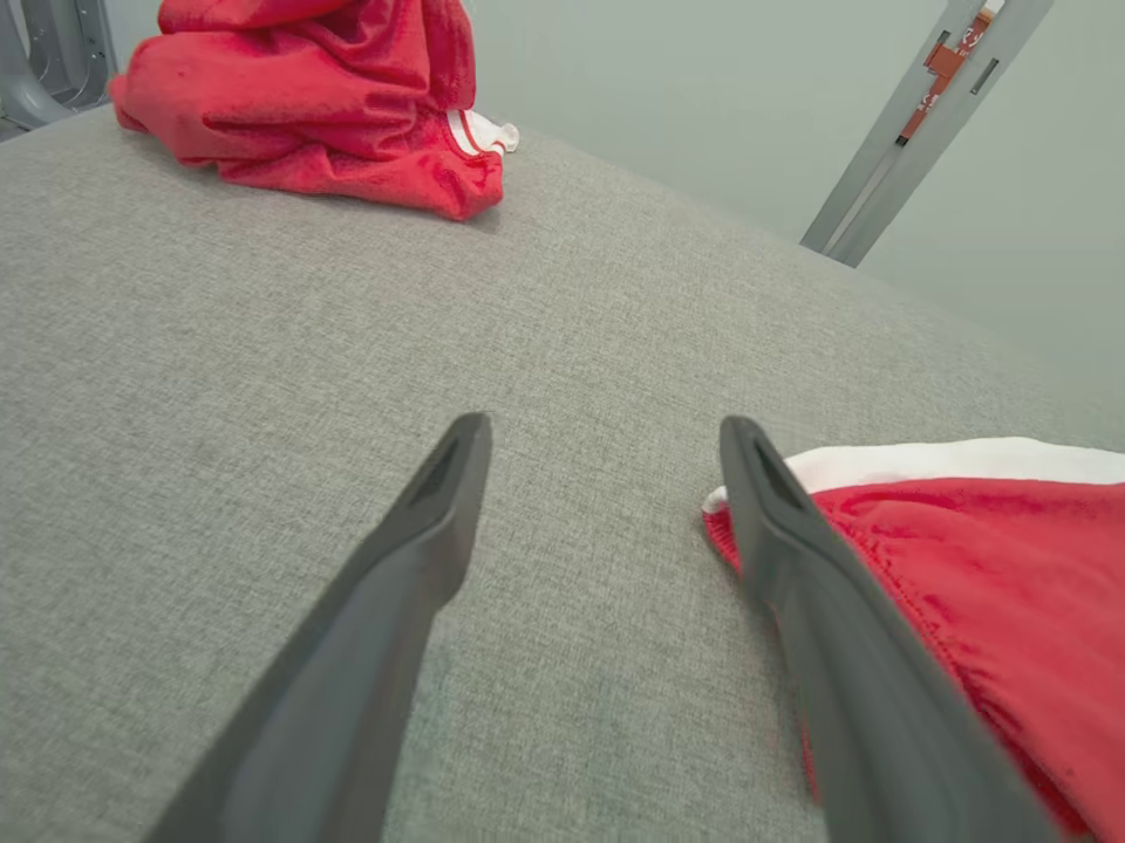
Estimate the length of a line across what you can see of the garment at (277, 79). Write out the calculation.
True span ≈ 17.0 cm
Opposite edges: (133, 56), (474, 112)
Apparent span = √((474 - 133)² + (112 - 56)²) = 346 px
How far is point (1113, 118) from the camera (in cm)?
56.0
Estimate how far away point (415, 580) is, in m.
0.073
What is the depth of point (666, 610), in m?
0.180
